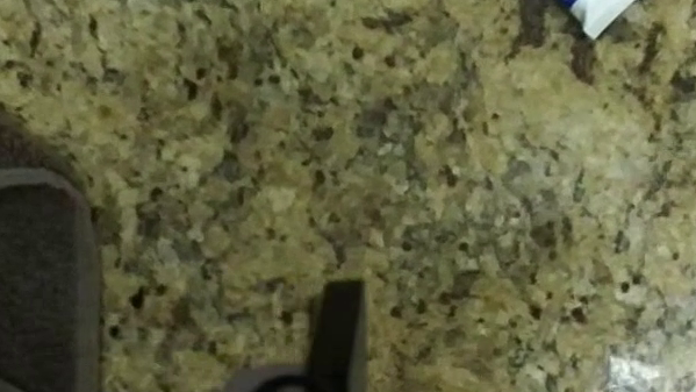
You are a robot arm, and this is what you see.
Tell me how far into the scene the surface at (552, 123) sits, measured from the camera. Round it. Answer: Looks like 30 cm.
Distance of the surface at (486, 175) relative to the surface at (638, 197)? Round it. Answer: Around 5 cm.
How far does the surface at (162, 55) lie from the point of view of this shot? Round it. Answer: The depth is 33 cm.
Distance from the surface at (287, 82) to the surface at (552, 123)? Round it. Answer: roughly 10 cm
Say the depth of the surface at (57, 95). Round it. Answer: It's 33 cm away.
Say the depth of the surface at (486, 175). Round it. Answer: Maybe 30 cm.
